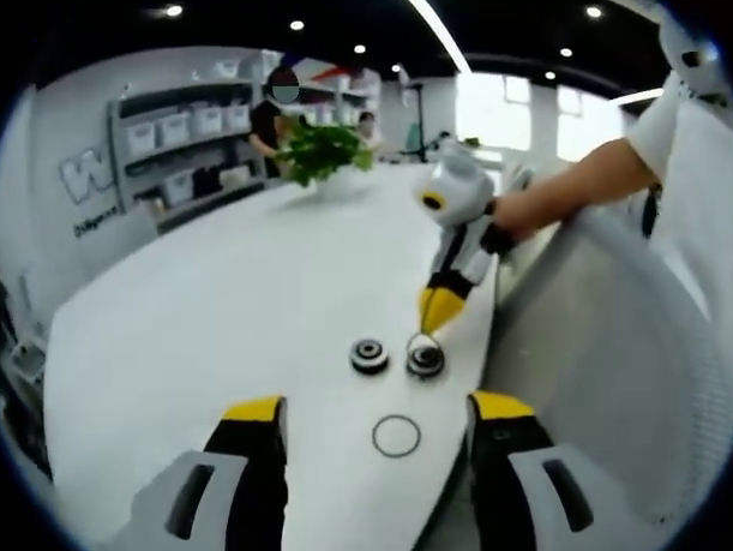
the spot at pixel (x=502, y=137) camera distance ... 374.4 centimeters
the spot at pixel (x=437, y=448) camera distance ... 18.4 centimeters
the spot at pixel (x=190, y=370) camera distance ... 26.9 centimeters
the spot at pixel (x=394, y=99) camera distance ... 404.8 centimeters
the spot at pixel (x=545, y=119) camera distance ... 314.1 centimeters
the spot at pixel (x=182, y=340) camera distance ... 32.0 centimeters
